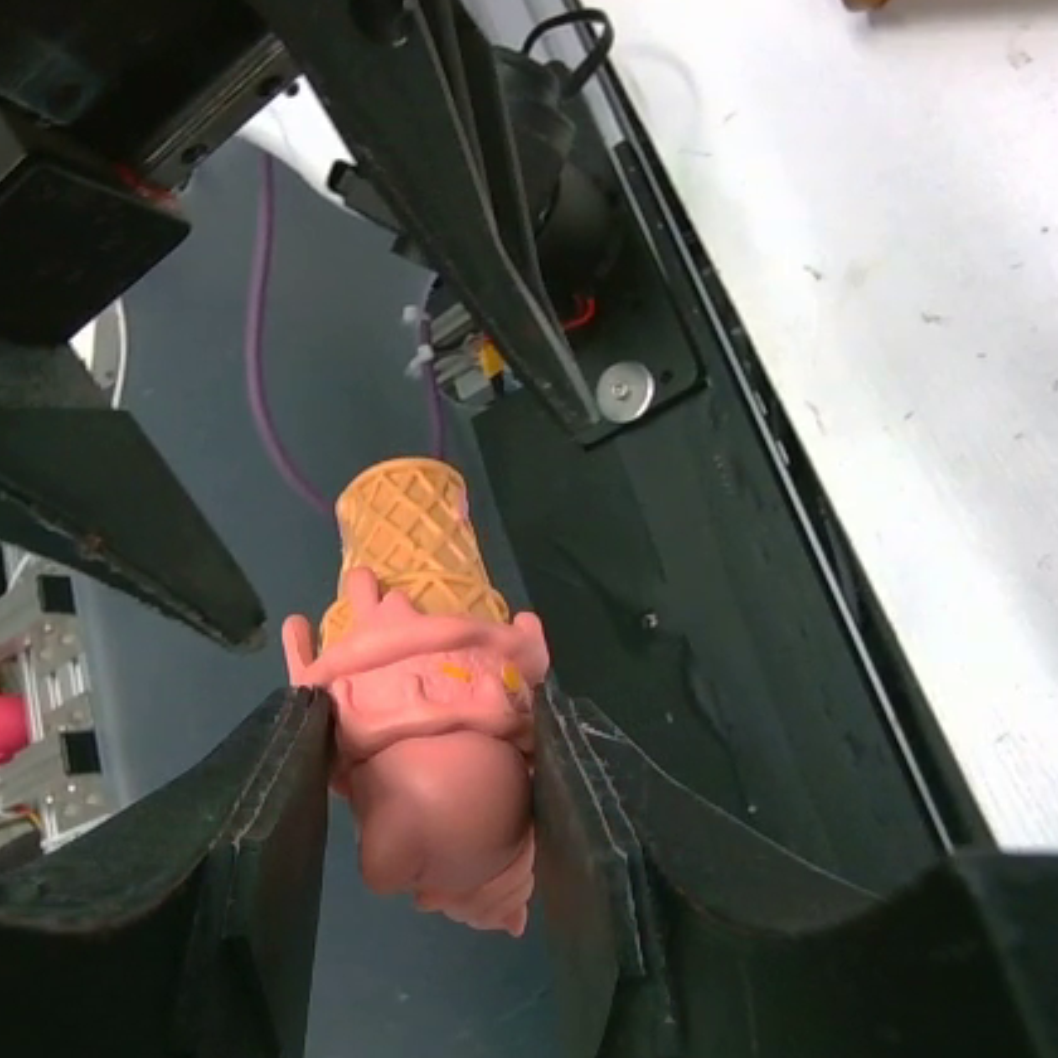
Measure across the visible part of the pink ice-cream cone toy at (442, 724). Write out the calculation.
Physical span ~ 7.7 cm
Edge pixels: (353, 485), (520, 933)
Span in pixels = sqrt((520 - 353)**2 + (933 - 485)**2) = 478 px
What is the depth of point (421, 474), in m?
0.17
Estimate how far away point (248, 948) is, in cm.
7.1
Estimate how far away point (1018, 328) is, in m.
0.37
